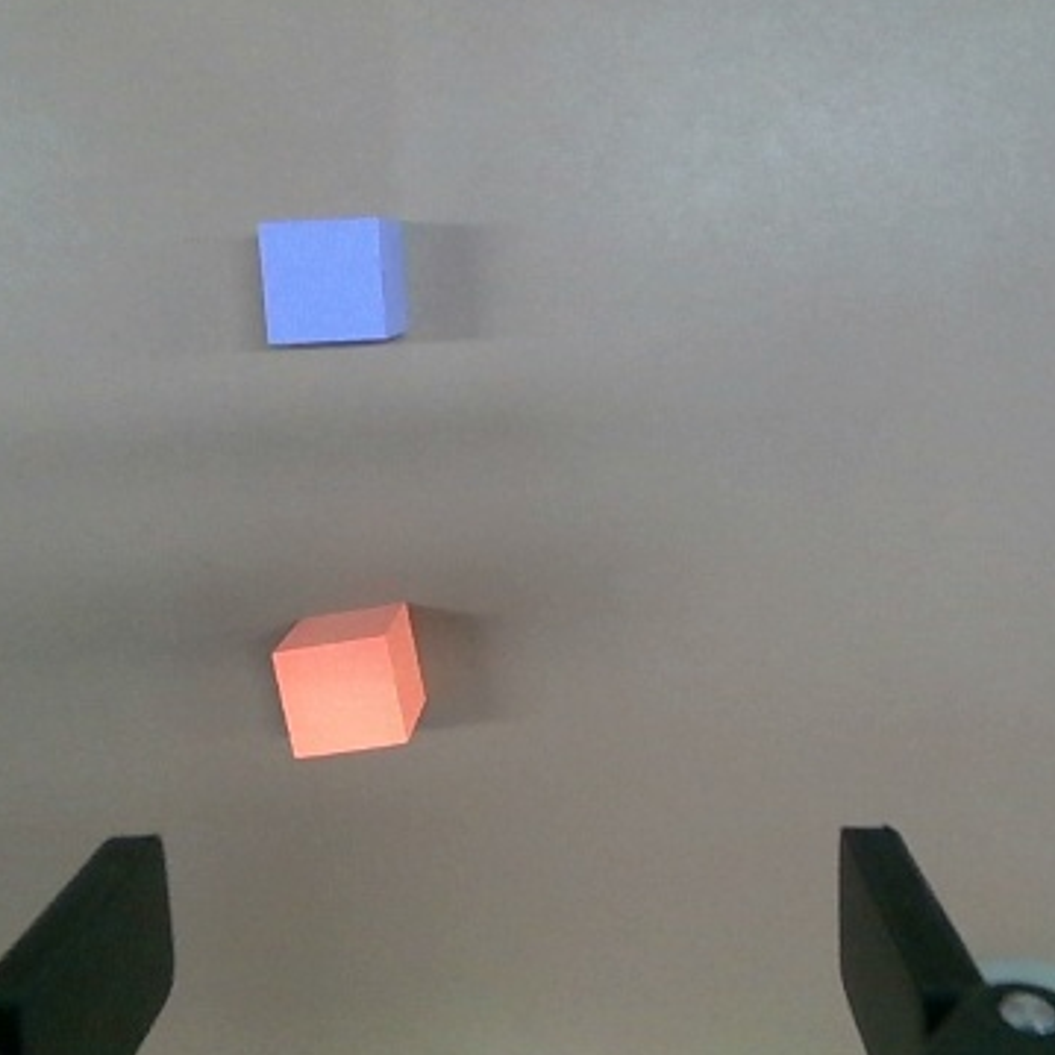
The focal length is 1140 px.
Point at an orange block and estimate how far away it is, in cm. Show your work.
Position in the image: (348, 668)
Edge pixels: (281, 693), (417, 670)
Size in pixels = √((417 - 281)² + (693 - 670)²) = 138 px
Actual size ≈ 7.2 cm
Depth = focal length × actual size / size in pixels = 1140 × 7.2 / 138 = 59.5 cm
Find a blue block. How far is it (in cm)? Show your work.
Position in the image: (333, 268)
Edge pixels: (329, 218), (336, 341)
Size in pixels = √((336 - 329)² + (341 - 218)²) = 123 px
Actual size ≈ 6.0 cm
Depth = focal length × actual size / size in pixels = 1140 × 6.0 / 123 = 55.6 cm
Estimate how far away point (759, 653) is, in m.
0.647
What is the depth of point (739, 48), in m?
0.591
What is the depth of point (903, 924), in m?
0.123
